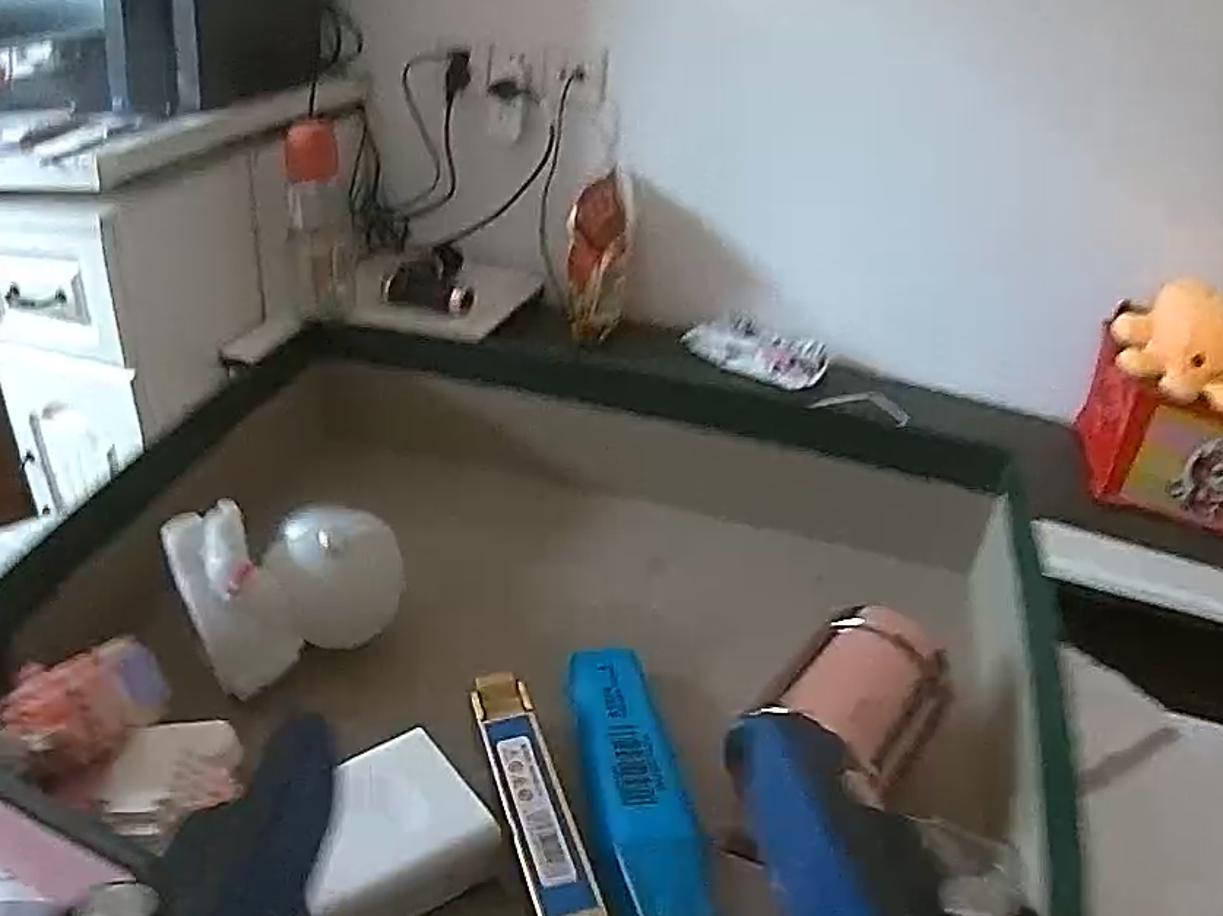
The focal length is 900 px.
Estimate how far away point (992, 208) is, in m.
1.006
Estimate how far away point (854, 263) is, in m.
1.119
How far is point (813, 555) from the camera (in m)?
0.322
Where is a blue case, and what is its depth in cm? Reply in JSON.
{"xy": [649, 852], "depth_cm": 20.0}
